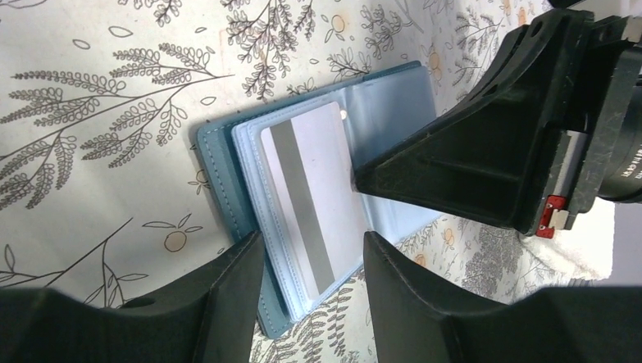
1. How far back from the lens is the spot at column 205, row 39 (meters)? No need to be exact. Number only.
0.14
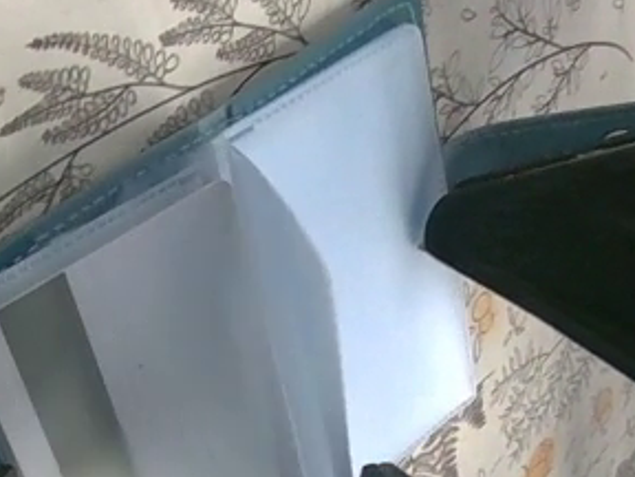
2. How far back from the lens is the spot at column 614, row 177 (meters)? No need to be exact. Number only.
0.19
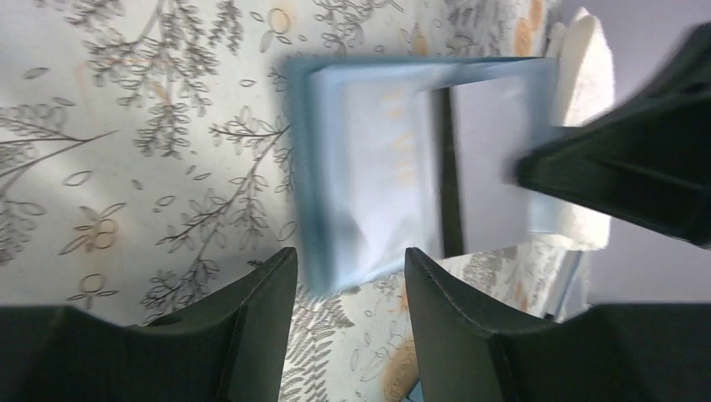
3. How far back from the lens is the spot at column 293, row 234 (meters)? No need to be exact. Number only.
0.16
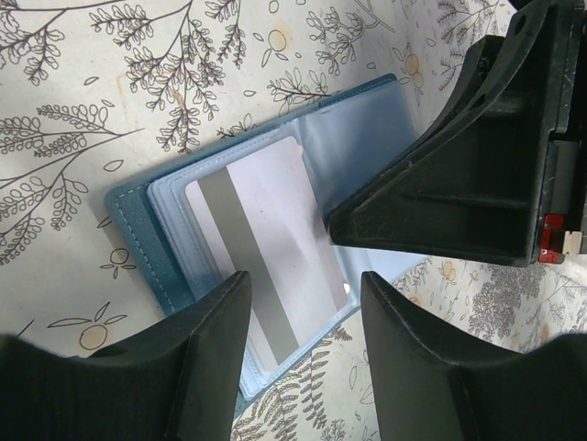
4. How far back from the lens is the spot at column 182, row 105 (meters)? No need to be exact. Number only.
0.15
